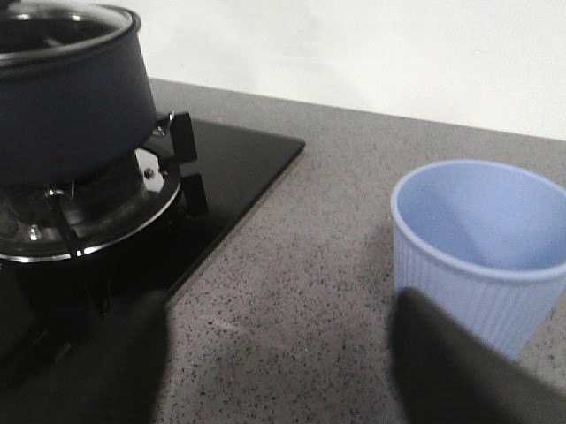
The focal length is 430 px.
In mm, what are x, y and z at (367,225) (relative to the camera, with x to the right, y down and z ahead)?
(67, 19, 355)

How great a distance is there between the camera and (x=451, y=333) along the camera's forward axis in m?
0.089

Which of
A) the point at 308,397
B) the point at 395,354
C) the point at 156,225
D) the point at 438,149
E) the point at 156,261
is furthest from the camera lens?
the point at 438,149

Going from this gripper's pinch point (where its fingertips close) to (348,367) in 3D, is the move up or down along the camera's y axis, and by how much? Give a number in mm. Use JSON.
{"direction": "down", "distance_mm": 63}

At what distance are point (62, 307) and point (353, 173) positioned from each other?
268 mm

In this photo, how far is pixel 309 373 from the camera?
0.250 m

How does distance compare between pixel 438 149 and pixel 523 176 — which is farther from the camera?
pixel 438 149

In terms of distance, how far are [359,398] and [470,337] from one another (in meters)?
0.168

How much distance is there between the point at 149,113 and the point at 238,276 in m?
0.149

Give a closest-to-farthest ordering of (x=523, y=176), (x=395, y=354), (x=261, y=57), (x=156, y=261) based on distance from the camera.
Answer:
(x=395, y=354) < (x=523, y=176) < (x=156, y=261) < (x=261, y=57)

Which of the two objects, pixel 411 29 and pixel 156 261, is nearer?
pixel 156 261

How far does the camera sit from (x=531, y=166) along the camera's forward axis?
0.404m

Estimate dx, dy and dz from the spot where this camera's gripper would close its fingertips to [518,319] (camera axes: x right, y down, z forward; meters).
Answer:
(0.095, 0.016, 0.062)

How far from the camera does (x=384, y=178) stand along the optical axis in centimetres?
40.9

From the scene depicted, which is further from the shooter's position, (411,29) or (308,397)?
(411,29)

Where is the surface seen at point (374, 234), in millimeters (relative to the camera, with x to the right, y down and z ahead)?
(70, 25, 345)

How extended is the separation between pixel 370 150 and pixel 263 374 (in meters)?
0.270

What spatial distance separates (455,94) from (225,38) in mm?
289

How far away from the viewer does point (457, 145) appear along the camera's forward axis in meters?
0.442

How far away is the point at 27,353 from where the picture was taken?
0.865ft

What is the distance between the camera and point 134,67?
319 millimetres

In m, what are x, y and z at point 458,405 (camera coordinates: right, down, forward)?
(0.030, 0.035, 0.076)

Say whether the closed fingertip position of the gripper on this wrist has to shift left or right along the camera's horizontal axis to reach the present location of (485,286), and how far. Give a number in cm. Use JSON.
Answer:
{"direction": "right", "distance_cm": 7.6}

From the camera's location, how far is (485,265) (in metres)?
0.241

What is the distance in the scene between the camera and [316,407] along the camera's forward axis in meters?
0.234

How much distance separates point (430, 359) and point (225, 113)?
48.4cm

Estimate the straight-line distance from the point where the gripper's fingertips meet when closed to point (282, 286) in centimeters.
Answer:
19.0
